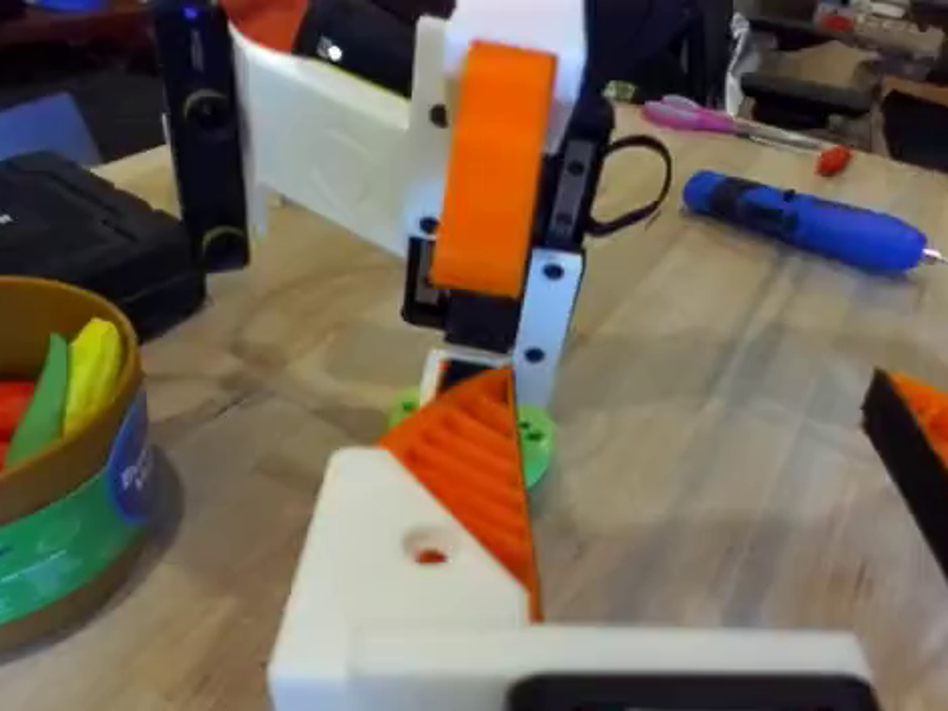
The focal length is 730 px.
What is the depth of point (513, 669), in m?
0.12
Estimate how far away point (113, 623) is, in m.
0.30
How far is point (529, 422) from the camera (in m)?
0.40
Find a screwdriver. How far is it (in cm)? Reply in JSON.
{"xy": [804, 217], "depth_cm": 61.5}
